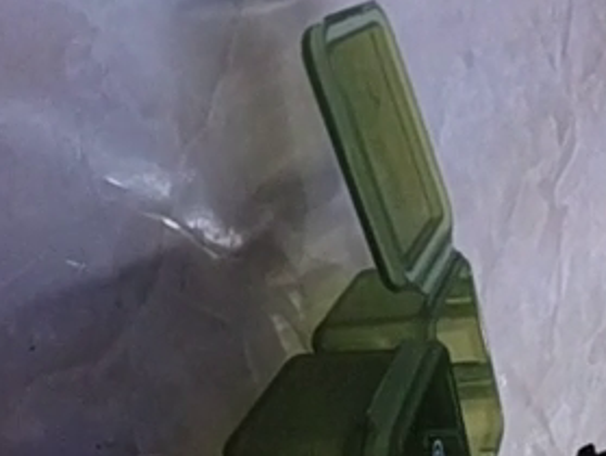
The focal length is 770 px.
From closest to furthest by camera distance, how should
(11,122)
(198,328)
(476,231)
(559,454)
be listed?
(11,122)
(198,328)
(476,231)
(559,454)

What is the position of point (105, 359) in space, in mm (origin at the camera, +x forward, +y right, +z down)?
(100, -26, 18)

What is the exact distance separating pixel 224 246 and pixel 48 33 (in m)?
0.041

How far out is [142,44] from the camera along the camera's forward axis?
10.4cm

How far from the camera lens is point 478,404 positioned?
11.5cm

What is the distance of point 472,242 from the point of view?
167 millimetres

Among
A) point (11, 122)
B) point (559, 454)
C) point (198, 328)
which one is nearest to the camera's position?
point (11, 122)

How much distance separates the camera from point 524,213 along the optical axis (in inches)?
7.34

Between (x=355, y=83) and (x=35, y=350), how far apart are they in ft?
0.180

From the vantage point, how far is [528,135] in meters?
0.189

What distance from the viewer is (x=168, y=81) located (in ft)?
0.353

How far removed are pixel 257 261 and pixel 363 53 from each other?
0.121 feet

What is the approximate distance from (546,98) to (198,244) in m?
0.121

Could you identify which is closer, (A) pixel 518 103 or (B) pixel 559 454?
(A) pixel 518 103

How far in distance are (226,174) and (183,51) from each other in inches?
0.78

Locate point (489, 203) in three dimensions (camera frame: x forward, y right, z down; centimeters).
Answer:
(17.4, 4.3, -0.5)

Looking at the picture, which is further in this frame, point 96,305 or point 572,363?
point 572,363

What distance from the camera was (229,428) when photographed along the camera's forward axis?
4.58 inches

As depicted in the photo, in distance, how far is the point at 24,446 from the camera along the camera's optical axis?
92 mm

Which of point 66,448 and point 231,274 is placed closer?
point 66,448

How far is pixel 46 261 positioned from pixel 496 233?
11.3cm

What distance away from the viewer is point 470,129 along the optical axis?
0.167 m

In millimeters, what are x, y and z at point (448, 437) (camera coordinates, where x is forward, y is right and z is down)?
(100, 19, 29)
